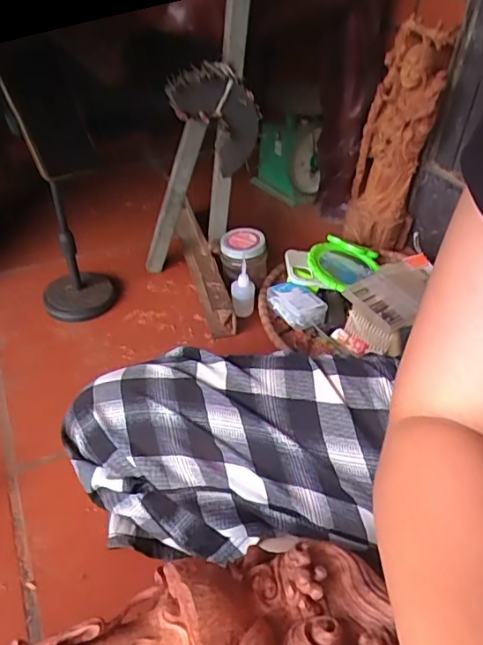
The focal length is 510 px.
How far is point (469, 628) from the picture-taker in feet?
0.563

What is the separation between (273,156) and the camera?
101.0cm

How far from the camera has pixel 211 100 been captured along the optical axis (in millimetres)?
683

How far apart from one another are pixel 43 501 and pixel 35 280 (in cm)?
38.1

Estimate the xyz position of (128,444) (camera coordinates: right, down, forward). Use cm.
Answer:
(-10.4, 11.2, 47.3)

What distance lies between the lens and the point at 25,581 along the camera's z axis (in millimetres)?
500

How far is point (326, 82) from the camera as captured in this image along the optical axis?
2.849ft

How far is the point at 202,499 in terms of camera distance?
46.0 cm

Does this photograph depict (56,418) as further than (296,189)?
No

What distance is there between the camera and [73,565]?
1.689 ft

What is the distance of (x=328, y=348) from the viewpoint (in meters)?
0.753

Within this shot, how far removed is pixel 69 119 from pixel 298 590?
622mm

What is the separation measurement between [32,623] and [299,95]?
2.786 ft

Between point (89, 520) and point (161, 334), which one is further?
point (161, 334)

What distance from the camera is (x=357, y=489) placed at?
1.349 feet

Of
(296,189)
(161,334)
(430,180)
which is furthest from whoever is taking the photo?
(296,189)

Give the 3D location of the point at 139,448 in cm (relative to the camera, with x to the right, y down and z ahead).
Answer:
(-9.3, 11.5, 46.8)

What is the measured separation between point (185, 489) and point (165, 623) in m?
0.164

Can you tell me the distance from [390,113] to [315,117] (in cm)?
23.1

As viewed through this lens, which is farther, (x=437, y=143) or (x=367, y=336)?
(x=437, y=143)

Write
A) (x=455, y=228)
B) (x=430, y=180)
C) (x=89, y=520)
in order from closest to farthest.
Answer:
(x=455, y=228), (x=89, y=520), (x=430, y=180)

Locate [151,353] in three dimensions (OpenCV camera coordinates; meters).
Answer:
(-0.130, 0.045, 0.742)

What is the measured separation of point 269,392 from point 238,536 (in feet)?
0.428
